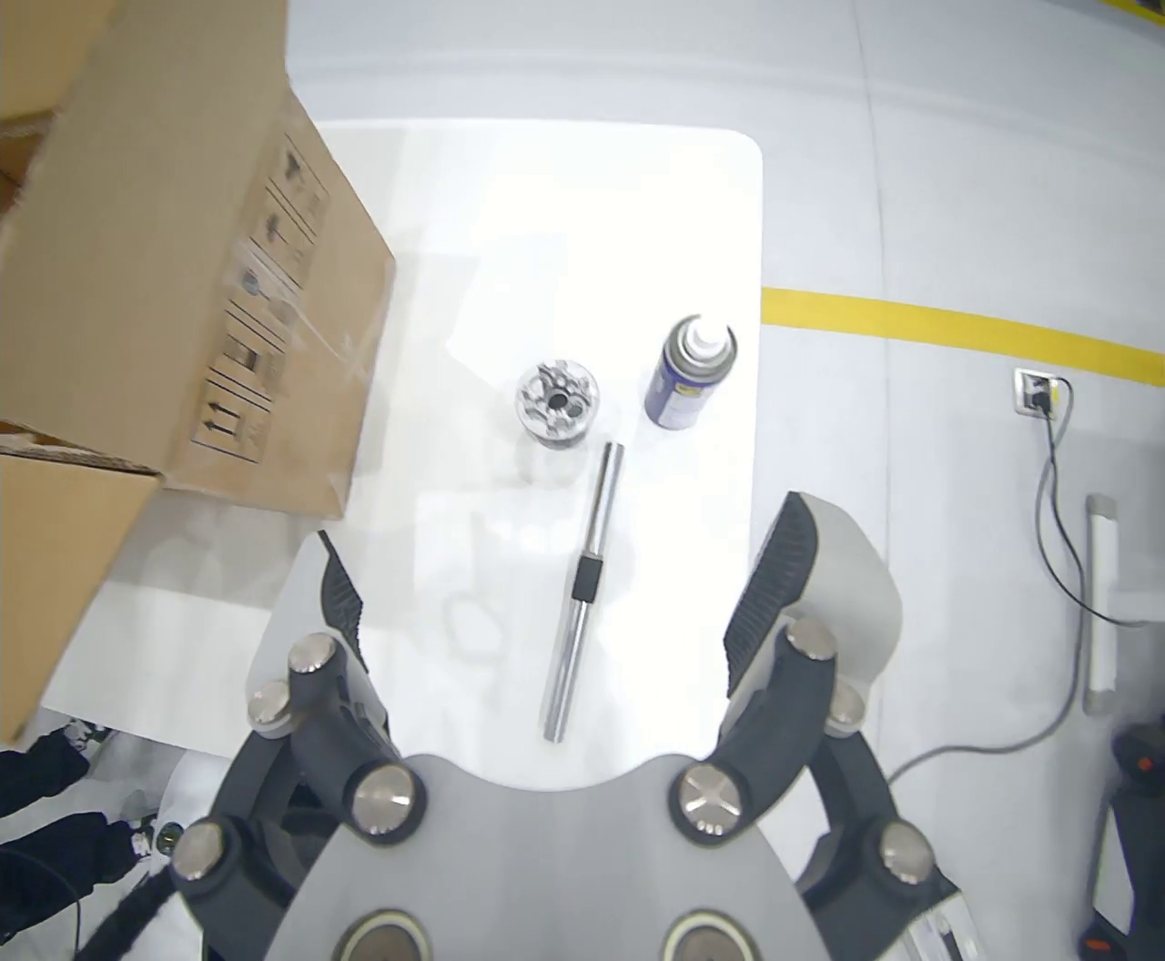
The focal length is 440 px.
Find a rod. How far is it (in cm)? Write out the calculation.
Location: (601, 513)
Opposite edges: (547, 740), (617, 443)
Size in the image = sqrt((617 - 547)^2 + (740 - 443)^2) = 305 px
Real size: about 22.1 cm
Distance from the camera = focal length * real size / size in the image = 440 * 22.1 / 305 = 31.9 cm
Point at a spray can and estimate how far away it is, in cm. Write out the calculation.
Location: (683, 391)
Opposite edges: (659, 361), (718, 386)
Size in the image = sqrt((718 - 659)^2 + (386 - 361)^2) = 64 px
Real size: about 4.0 cm
Distance from the camera = focal length * real size / size in the image = 440 * 4.0 / 64 = 27.5 cm
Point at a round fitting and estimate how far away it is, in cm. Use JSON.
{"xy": [555, 402], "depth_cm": 31.0}
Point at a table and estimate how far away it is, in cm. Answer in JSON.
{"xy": [564, 227], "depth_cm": 38.9}
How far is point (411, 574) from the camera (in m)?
0.352
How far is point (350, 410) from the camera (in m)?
0.350
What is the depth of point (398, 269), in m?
0.393
